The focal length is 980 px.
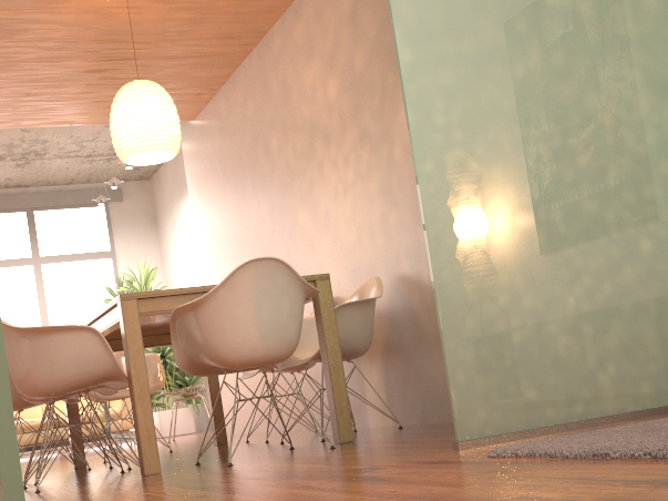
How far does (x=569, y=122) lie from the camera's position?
11.8 feet

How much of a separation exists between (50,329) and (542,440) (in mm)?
2291

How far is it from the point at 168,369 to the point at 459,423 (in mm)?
8824

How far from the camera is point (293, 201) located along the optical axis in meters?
6.84

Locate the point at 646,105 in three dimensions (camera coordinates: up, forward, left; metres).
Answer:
(0.52, 3.76, -1.13)

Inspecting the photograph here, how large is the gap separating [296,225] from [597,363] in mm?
3613

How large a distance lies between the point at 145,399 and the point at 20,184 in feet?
28.6

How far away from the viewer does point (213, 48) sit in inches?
281

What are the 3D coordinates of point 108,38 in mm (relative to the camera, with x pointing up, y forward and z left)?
(1409, 6611, 1511)

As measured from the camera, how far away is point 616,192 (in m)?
3.63

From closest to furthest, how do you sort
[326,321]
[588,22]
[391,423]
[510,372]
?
[510,372] → [588,22] → [326,321] → [391,423]

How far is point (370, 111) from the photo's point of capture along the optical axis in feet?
18.8

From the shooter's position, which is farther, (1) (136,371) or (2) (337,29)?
(2) (337,29)

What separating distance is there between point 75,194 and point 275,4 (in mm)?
6766

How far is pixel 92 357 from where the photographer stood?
4279mm

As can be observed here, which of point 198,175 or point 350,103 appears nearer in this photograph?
point 350,103

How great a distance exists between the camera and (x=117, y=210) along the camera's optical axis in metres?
12.8

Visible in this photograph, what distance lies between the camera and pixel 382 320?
227 inches

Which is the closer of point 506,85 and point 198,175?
point 506,85

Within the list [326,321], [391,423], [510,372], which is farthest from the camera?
[391,423]

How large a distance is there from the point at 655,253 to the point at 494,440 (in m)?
0.97

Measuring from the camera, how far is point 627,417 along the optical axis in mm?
3456

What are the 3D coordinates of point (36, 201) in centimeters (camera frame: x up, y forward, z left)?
(64, 1237, 381)
